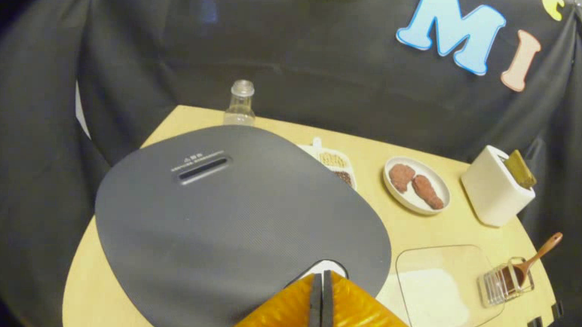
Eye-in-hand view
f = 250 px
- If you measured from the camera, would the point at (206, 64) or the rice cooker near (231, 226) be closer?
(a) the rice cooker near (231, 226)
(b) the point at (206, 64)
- a
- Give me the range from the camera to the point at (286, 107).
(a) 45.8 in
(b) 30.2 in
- b
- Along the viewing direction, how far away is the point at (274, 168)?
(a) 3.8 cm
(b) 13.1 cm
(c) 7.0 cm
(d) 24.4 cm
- d
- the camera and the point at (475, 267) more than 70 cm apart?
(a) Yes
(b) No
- b
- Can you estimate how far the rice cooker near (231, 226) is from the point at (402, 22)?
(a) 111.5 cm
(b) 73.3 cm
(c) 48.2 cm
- b
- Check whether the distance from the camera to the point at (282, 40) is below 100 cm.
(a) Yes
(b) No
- a
